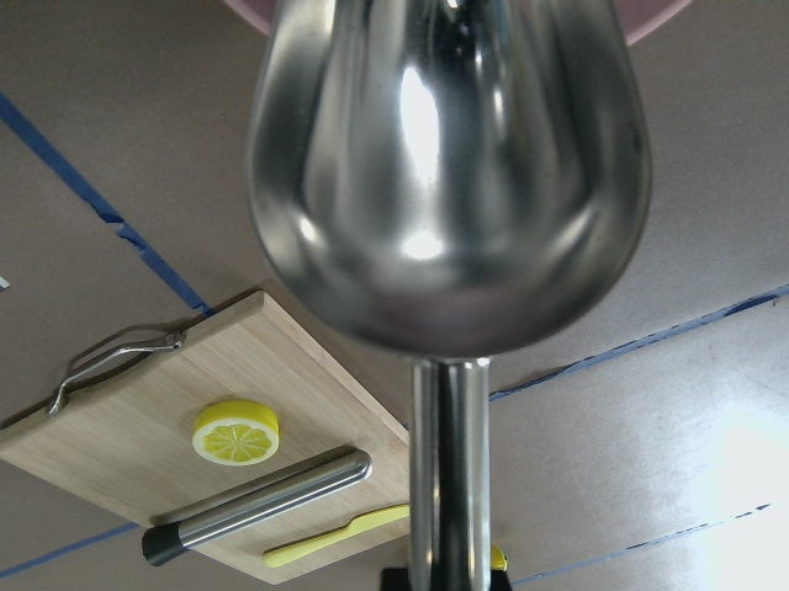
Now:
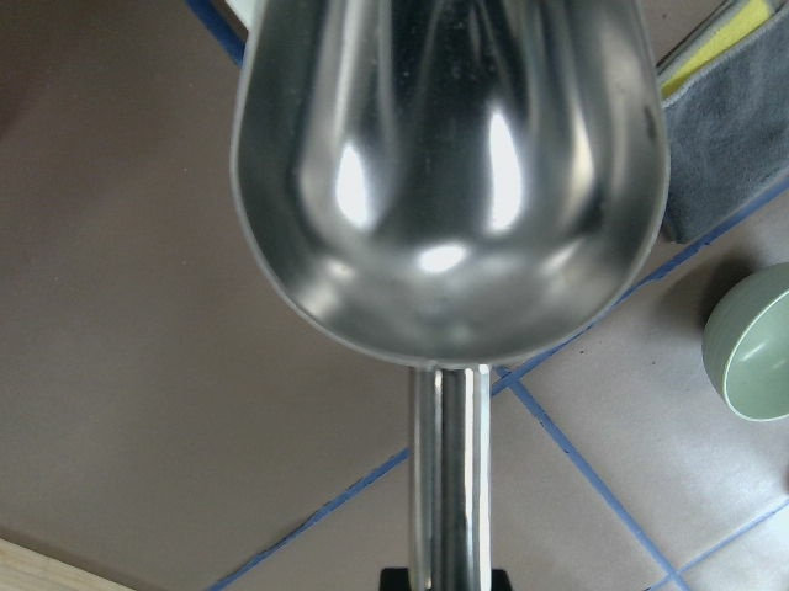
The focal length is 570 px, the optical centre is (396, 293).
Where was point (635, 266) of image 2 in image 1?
moved
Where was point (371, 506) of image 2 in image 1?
[622, 370]
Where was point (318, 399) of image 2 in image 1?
[658, 247]
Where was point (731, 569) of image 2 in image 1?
out of view
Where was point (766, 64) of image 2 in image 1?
out of view
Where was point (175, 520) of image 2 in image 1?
hidden
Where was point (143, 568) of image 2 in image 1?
[395, 379]
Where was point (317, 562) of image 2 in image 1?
[541, 412]
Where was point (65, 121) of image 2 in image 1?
out of view
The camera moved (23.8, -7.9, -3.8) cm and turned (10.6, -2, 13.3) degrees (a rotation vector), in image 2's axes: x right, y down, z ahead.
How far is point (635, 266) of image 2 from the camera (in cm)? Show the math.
Match in image 1: it moved, so can't triangulate
Estimated depth ≈ 13.9 cm
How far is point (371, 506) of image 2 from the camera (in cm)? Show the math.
Match in image 1: (622, 370)
Lens distortion: small
Corrected for the turn = (622, 370) rotated by (-10.6, 2, -13.3) degrees = (678, 422)
Shift in x = 678 - 371 = 307 px
Pixels from centre = 678 - 396 = 282 px
Depth = (focal length · move right - pixels from centre · move ahead) / shift = (570 · 23.8 - 282 · (-3.8)) / 307 = (13566 - (-1071.6)) / 307 = 14637.6 / 307 = 47.7 cm
